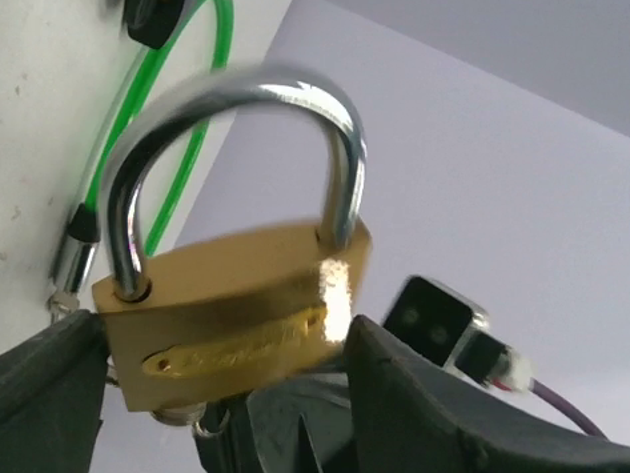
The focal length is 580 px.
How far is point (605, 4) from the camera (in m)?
0.685
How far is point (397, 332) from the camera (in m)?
0.291
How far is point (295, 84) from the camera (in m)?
0.107
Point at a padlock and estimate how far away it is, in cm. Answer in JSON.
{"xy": [223, 312], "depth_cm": 13.1}
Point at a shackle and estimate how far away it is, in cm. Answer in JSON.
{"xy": [263, 83], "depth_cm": 10.5}
